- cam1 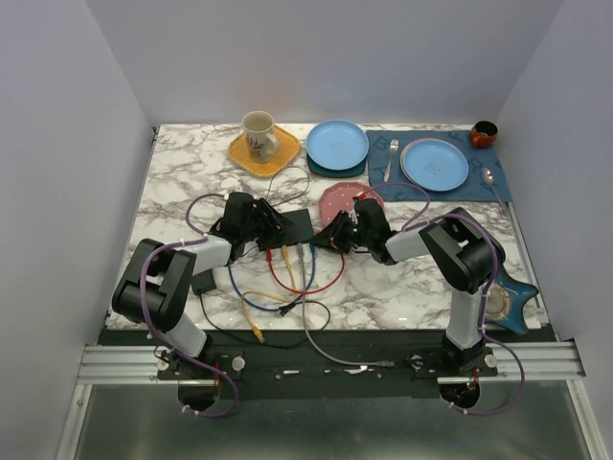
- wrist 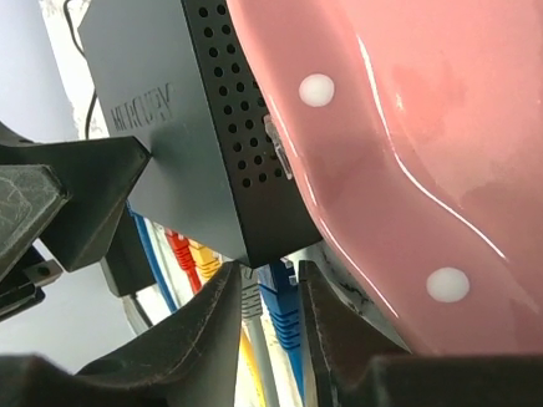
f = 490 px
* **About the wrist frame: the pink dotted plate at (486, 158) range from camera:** 0.075 m
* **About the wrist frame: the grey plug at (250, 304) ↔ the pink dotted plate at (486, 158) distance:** 0.109 m
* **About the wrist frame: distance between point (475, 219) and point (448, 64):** 0.026 m
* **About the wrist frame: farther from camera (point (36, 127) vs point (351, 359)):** Point (36, 127)
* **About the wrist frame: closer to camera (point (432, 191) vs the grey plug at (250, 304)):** Point (432, 191)
